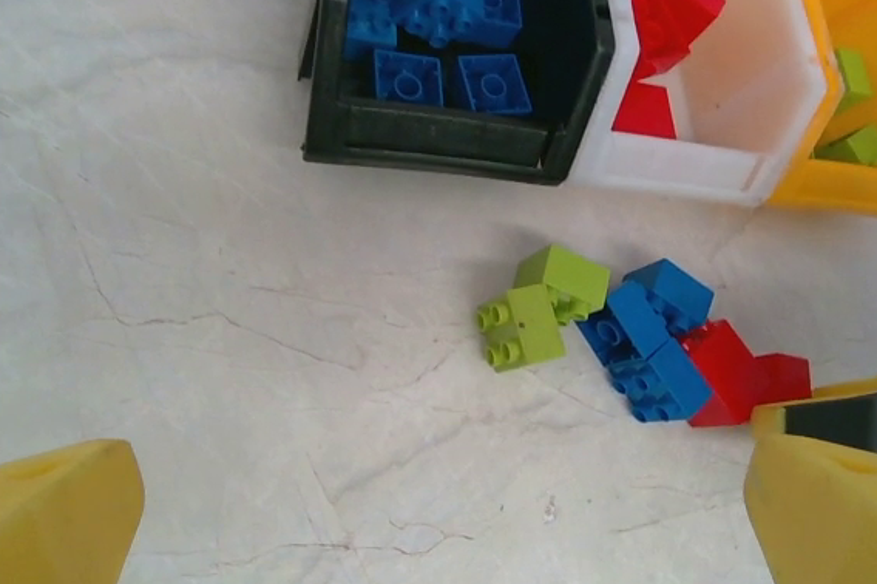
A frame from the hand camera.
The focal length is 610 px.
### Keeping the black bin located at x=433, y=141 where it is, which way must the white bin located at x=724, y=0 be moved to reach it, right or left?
Left

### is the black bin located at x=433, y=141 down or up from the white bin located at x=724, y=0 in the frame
Down

